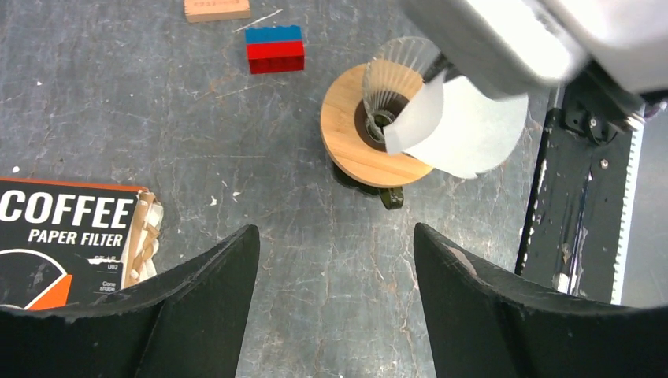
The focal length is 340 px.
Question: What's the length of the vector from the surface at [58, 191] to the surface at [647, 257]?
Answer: roughly 64.8 centimeters

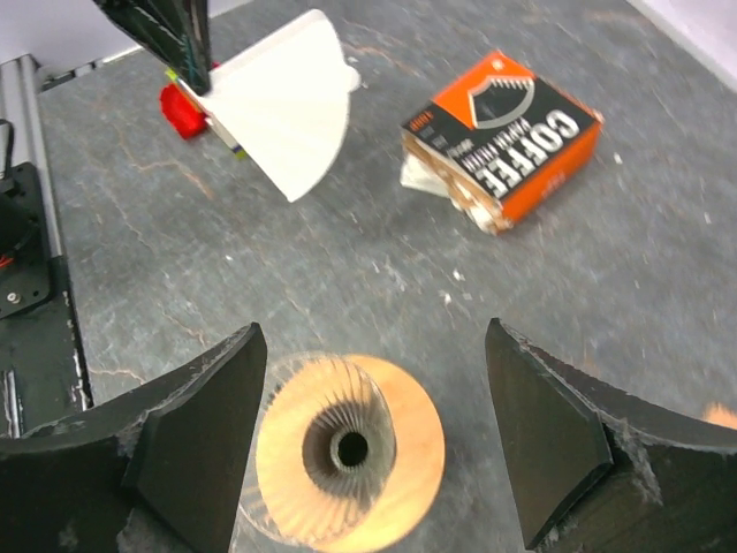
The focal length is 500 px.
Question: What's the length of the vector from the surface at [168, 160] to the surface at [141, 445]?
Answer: roughly 55.9 centimeters

